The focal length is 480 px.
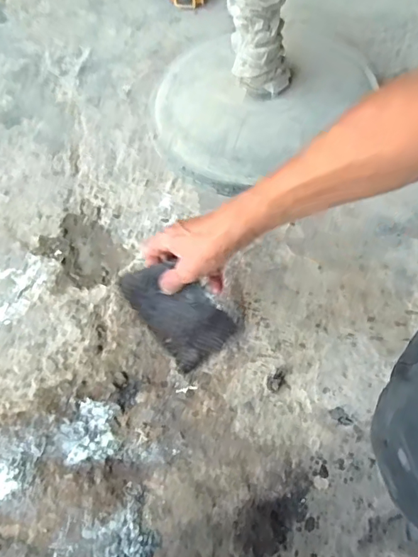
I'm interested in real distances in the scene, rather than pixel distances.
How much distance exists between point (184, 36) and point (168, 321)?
670mm

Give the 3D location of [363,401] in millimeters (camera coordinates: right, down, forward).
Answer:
(197, 156, 586)

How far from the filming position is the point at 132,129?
0.90 metres

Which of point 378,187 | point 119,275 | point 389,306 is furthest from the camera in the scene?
point 119,275

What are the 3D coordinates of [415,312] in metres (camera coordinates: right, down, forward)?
(0.292, 0.049, 0.653)

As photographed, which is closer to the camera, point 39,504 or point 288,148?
point 39,504

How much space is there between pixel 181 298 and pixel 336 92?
483 millimetres

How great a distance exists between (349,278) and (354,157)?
321 mm

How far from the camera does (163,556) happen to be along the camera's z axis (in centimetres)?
52.4

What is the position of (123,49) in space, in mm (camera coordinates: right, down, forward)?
(-163, -450, 1016)

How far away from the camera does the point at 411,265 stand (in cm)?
68.7

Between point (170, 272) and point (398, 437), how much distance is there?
1.187ft

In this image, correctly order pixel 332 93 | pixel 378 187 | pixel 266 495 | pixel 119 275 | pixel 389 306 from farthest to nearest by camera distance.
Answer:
1. pixel 332 93
2. pixel 119 275
3. pixel 389 306
4. pixel 266 495
5. pixel 378 187

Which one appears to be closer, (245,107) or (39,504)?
(39,504)

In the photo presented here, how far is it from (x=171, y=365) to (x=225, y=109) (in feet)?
1.47

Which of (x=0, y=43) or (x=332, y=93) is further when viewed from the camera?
(x=0, y=43)

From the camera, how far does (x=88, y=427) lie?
623 mm

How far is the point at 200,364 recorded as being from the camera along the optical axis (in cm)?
64.2

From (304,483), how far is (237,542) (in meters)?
0.10

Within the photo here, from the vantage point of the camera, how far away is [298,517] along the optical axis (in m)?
0.53

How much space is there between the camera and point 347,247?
0.71m

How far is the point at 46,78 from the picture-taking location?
39.24 inches

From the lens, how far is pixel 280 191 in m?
0.44
